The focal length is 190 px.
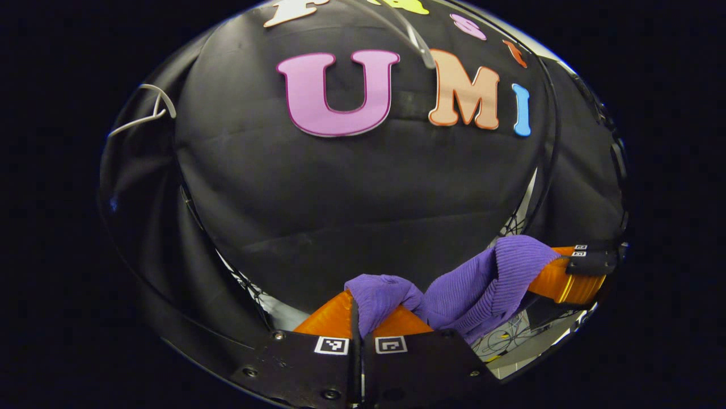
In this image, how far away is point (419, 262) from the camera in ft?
2.203

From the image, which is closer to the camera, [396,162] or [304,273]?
[396,162]

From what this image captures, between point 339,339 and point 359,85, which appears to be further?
point 359,85

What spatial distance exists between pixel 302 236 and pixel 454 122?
561 millimetres

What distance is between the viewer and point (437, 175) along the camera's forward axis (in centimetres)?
49.1

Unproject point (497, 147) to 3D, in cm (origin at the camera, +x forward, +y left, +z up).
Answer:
(44.6, -44.7, 22.3)

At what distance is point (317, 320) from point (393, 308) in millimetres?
50

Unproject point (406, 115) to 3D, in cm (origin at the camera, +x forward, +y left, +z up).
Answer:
(38.3, -10.9, 25.8)

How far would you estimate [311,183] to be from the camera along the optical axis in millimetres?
438

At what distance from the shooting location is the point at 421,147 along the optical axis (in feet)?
1.446

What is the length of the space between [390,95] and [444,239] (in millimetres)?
566

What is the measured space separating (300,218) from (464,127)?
1.796 feet

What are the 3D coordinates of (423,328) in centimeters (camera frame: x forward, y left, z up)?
(7.8, -3.5, -7.9)

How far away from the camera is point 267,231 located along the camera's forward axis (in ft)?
1.568

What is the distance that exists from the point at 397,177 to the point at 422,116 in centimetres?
20.0

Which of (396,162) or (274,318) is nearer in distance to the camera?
(396,162)

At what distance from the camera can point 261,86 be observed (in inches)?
10.97

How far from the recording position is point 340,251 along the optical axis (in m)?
0.552

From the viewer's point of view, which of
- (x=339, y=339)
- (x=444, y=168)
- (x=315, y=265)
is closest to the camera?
(x=339, y=339)

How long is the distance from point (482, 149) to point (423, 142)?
0.721ft

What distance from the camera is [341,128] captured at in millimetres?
381

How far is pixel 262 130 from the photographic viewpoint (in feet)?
1.117

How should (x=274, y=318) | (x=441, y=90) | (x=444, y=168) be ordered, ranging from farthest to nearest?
(x=274, y=318), (x=444, y=168), (x=441, y=90)
